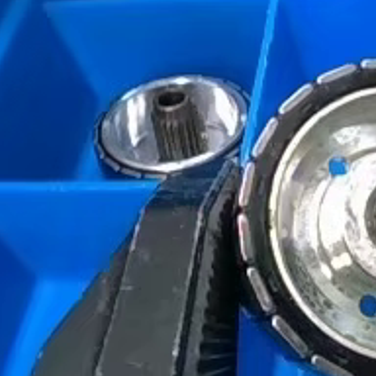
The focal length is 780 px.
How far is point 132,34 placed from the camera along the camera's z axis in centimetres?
17.1

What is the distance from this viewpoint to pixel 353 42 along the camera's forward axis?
0.517 feet

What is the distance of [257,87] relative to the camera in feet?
0.47

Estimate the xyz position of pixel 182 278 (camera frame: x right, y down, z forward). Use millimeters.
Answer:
(0, 8, 72)

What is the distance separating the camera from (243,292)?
8.6cm

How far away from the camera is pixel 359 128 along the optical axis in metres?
0.09

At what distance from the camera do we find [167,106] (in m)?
0.15

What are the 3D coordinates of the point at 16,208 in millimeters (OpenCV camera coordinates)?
(-30, 3, 144)

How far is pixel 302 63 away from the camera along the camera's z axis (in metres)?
0.16

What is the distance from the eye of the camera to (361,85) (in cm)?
8.7

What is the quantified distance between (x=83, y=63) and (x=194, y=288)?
11.7 cm

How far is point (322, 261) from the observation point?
0.273 ft

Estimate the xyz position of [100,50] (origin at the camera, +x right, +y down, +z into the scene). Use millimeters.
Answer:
(-19, -31, 177)
